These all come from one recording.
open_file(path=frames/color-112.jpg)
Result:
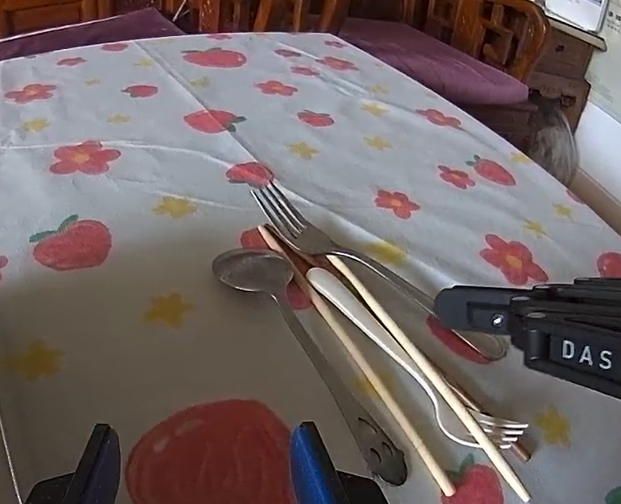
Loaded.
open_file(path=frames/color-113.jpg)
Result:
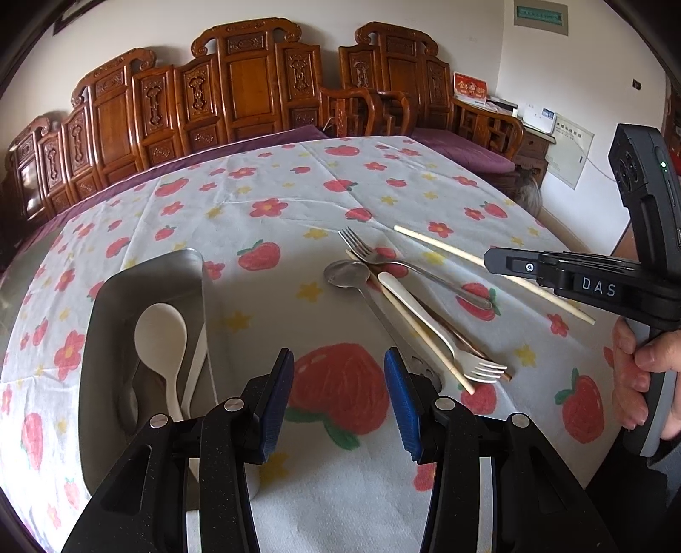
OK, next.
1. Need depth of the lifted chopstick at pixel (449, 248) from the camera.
29.3 centimeters
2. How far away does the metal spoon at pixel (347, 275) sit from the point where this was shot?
26.4 centimeters
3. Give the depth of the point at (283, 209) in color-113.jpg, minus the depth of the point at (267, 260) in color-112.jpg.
6.1 centimeters
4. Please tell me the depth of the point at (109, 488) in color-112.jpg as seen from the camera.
9.5 centimeters
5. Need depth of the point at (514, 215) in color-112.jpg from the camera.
40.8 centimeters
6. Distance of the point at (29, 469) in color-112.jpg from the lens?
16.4 centimeters
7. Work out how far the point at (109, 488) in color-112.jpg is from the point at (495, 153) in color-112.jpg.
50.5 centimeters
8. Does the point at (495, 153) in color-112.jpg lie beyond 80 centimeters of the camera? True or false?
false
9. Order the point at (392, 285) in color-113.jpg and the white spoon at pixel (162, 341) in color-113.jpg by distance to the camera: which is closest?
the white spoon at pixel (162, 341) in color-113.jpg
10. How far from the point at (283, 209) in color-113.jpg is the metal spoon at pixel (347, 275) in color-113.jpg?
15.6 centimeters
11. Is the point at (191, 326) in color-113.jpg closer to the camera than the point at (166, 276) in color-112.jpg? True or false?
true
